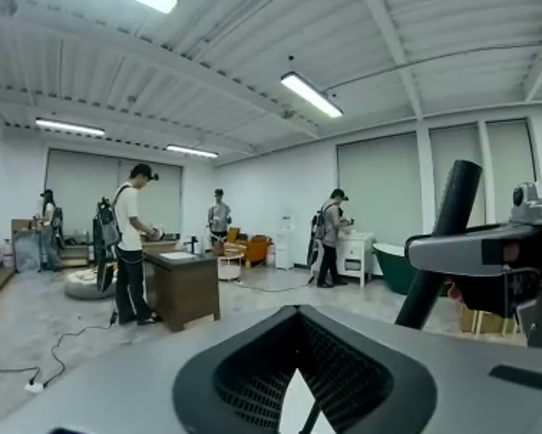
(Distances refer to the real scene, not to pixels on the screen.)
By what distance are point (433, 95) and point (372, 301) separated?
3.20 metres

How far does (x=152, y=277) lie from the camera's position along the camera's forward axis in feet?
6.88

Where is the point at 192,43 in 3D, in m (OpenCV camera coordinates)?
(-0.858, -1.774, 1.810)

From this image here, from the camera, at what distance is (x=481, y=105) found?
6.960 ft

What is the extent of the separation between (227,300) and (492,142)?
15.240ft

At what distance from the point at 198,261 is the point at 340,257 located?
2.42 meters

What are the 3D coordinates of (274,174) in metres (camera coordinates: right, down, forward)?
(0.076, -1.006, 5.000)

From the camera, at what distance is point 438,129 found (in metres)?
2.79

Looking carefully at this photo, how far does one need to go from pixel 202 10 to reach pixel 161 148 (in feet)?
14.68

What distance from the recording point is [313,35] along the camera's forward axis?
1.68 meters

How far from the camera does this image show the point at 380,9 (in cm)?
110.1

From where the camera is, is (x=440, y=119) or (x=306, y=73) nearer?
(x=306, y=73)

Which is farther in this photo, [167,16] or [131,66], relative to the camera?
[131,66]

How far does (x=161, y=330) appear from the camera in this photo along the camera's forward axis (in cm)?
199.7

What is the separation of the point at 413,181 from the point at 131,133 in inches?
224.72

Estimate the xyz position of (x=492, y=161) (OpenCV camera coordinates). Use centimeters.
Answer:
(335.1, -79.0, 226.0)

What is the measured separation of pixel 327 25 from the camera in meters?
1.52

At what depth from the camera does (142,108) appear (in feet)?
10.29

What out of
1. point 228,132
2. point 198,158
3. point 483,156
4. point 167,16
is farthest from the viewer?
point 198,158

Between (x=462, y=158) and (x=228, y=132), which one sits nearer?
(x=462, y=158)

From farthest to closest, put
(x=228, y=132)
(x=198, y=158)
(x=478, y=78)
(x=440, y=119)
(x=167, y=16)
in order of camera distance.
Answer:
(x=198, y=158) > (x=228, y=132) > (x=440, y=119) > (x=478, y=78) > (x=167, y=16)

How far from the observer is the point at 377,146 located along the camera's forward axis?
348.6 cm

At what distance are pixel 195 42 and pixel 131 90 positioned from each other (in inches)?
58.05
